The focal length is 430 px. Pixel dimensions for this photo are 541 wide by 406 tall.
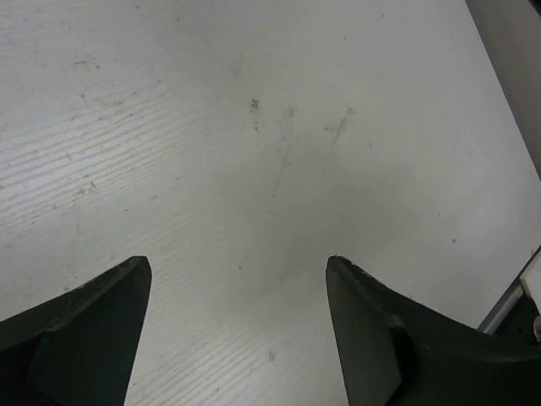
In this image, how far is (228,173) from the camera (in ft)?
0.920

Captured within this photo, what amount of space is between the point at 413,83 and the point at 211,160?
25.4 cm

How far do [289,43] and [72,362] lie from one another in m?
0.304

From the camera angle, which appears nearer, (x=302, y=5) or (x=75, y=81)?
(x=75, y=81)

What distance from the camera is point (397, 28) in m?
0.432

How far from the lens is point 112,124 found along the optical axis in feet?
0.790

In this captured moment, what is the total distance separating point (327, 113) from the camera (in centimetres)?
34.8

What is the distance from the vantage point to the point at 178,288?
0.799 feet

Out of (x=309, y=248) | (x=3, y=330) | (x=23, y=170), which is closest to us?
(x=3, y=330)

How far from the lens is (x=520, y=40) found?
1.811 feet

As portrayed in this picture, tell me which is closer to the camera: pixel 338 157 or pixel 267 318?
pixel 267 318

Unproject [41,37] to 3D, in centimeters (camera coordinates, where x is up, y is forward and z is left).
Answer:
(9.1, 22.8, 12.5)

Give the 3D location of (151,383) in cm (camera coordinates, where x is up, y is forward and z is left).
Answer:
(-9.9, 22.3, 6.5)

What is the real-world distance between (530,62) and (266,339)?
510mm

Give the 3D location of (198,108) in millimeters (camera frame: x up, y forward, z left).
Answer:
(62, 277, 47)

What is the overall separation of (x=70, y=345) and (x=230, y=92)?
23.6cm

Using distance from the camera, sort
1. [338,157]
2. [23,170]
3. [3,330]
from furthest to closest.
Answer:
[338,157]
[23,170]
[3,330]

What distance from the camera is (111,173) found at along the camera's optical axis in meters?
0.235

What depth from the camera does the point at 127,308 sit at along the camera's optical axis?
0.125m

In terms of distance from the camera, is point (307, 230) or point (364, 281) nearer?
point (364, 281)

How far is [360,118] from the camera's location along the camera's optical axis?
371 millimetres

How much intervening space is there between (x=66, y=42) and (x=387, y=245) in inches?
10.86
